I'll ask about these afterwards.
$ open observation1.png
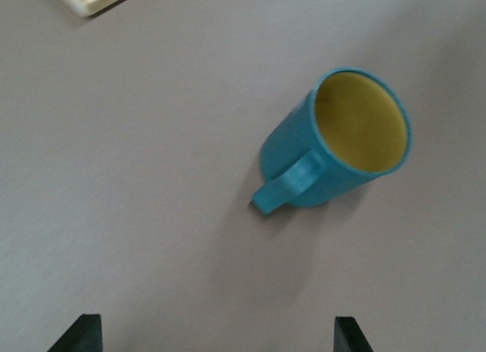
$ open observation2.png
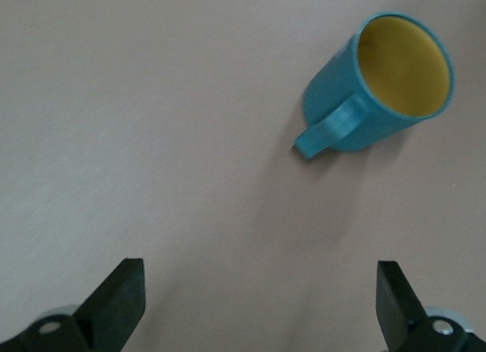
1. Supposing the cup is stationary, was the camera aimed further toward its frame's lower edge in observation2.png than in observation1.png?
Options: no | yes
yes
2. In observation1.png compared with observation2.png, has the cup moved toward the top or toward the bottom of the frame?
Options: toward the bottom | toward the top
toward the bottom
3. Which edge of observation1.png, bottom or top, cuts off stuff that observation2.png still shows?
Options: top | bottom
bottom
